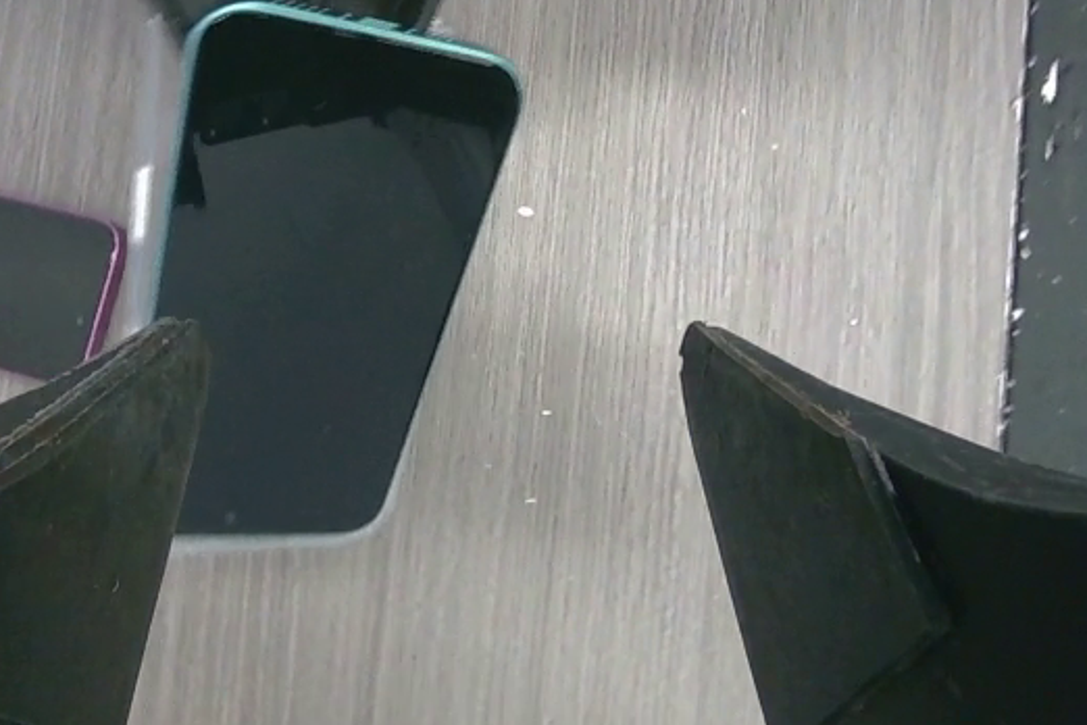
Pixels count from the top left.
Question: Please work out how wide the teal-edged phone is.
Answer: 6.7 cm.

